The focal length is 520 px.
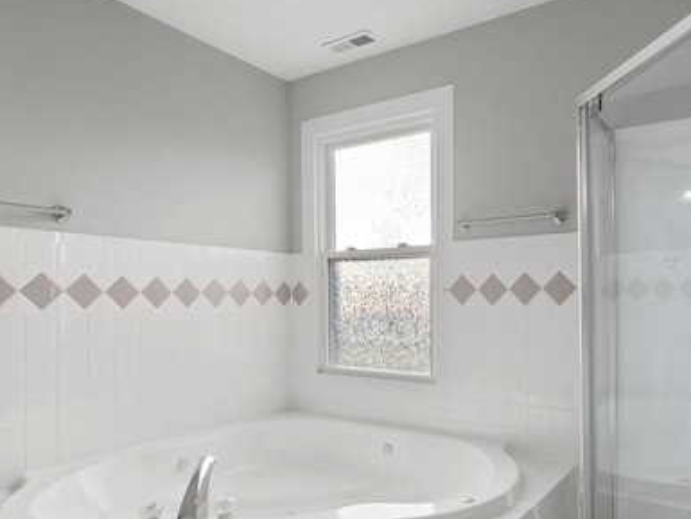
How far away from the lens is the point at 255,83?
10.1 feet

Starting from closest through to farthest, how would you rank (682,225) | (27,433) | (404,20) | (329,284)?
(682,225) < (27,433) < (404,20) < (329,284)

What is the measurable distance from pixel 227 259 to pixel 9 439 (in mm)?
1193

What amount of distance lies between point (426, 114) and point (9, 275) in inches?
75.6

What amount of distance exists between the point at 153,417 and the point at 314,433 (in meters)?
0.78

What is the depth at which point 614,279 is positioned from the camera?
1695 millimetres

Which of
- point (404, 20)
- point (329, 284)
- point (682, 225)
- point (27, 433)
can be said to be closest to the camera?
point (682, 225)

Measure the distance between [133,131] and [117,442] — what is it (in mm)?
1371

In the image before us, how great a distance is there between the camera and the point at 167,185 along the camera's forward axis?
8.64ft

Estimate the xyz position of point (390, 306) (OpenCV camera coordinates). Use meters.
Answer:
(0.26, 0.26, 2.83)

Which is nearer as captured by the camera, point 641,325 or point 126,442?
point 641,325

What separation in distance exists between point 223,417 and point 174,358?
44 centimetres

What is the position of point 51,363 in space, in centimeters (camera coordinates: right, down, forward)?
(-113, 41, 218)

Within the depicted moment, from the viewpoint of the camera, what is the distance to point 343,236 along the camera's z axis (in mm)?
3084

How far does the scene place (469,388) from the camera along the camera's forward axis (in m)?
2.42

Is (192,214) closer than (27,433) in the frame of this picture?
No

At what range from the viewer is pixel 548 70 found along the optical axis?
2276 millimetres

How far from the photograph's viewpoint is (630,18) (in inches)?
81.0

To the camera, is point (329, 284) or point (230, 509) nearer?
point (230, 509)

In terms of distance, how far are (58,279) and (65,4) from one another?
1.11 m

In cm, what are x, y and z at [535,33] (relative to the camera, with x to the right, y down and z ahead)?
(87, -102, 232)

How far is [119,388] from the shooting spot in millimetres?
2381

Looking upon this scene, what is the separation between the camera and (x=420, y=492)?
231 centimetres
